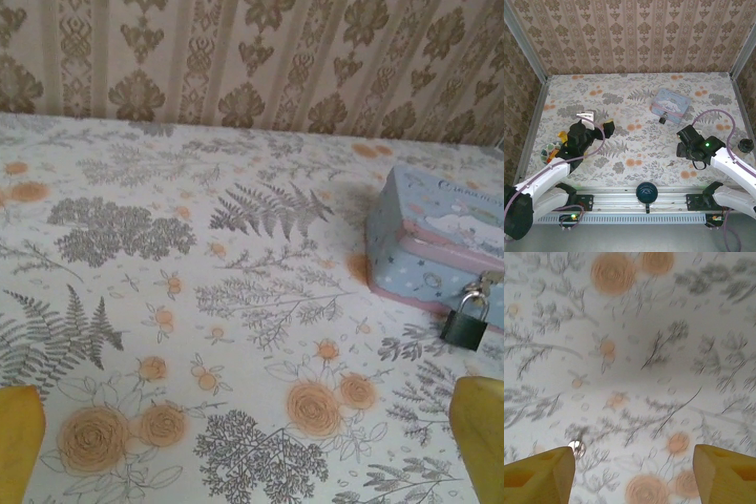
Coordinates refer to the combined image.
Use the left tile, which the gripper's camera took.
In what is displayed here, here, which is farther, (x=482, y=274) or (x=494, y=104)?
(x=494, y=104)

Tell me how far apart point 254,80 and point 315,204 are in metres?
0.20

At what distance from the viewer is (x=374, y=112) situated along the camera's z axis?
65.0 centimetres

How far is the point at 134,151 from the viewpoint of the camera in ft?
1.52

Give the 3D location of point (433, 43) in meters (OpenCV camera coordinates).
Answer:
(0.261, -0.301, 0.595)

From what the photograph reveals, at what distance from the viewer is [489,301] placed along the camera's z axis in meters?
0.38

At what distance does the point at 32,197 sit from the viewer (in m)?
0.37

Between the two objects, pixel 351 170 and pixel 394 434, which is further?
pixel 351 170

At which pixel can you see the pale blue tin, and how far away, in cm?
[471, 235], 37.4 cm

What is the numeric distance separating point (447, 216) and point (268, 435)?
0.849 ft

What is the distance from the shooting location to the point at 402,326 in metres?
0.38

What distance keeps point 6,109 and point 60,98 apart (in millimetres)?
61

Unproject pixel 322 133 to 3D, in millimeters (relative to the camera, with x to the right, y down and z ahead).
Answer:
(109, -186, 643)

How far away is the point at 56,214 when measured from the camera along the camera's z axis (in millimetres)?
359

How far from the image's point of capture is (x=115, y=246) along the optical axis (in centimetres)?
35.0

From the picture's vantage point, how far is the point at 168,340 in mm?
299

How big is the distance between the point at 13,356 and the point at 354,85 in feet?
1.81

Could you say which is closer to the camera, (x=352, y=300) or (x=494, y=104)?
(x=352, y=300)
